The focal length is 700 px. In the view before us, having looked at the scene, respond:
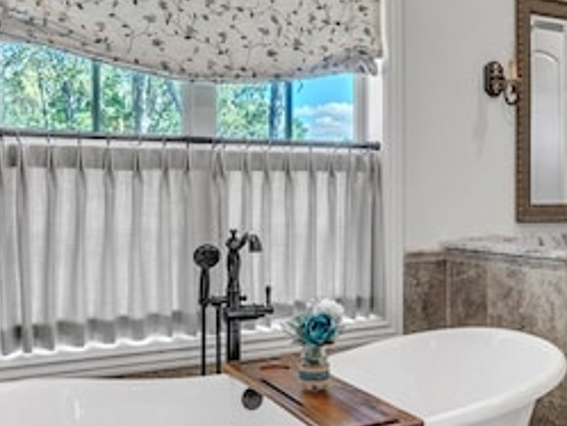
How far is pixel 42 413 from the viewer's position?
6.76 feet

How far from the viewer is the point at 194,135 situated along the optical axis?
2.63m

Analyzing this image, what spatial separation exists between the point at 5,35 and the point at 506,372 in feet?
6.59

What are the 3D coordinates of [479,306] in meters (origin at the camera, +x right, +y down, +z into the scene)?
(0.83, 0.39, 2.89)

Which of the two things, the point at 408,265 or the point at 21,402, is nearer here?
the point at 21,402

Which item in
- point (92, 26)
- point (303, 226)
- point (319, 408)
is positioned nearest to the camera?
point (319, 408)

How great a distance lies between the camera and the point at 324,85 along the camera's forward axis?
2.90 metres

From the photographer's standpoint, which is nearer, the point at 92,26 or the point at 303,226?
the point at 92,26

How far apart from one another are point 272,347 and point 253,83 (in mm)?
1003

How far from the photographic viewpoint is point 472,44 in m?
3.09

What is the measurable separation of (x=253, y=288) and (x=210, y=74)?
0.81 meters

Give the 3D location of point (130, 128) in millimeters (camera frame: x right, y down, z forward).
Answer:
(-539, -305, 2580)

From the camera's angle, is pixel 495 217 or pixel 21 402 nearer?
pixel 21 402

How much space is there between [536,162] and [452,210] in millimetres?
562

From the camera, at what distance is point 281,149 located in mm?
2726

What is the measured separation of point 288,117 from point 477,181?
0.93 m

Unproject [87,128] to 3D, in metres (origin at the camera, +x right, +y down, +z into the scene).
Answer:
(-0.67, -0.30, 2.51)

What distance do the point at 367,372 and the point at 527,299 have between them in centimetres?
70

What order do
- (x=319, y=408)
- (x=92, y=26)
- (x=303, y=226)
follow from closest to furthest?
(x=319, y=408), (x=92, y=26), (x=303, y=226)

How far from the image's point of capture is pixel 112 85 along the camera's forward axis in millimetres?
2546

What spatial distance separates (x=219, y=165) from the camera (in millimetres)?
2617

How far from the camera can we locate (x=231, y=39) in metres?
2.58

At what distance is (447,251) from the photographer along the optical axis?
3020 millimetres
